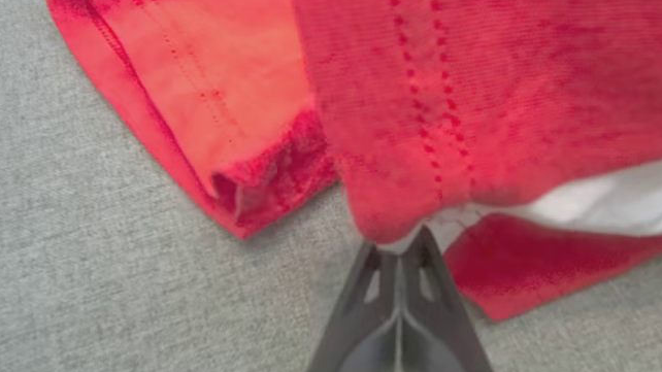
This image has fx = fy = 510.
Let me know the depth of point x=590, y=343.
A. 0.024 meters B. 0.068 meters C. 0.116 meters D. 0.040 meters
C. 0.116 meters
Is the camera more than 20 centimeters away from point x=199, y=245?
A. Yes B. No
B. No
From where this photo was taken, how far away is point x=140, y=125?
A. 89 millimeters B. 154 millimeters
B. 154 millimeters
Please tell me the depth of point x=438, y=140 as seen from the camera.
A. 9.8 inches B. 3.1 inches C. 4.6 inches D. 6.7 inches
B. 3.1 inches
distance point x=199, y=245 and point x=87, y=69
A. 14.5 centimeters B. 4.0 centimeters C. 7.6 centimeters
C. 7.6 centimeters
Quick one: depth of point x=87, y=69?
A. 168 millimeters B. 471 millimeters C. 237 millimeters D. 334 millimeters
A. 168 millimeters
